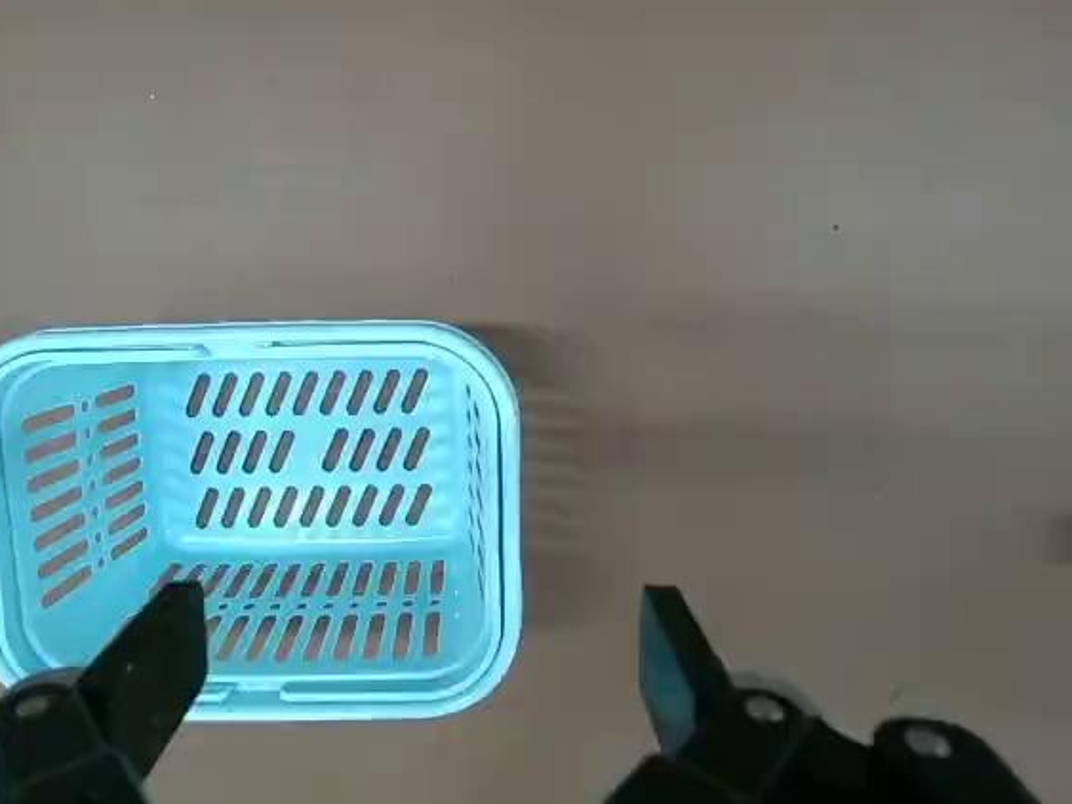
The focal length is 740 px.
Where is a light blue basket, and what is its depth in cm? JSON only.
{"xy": [320, 471], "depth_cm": 60.3}
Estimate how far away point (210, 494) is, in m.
0.608
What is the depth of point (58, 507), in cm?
48.5
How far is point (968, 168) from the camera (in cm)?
55.9
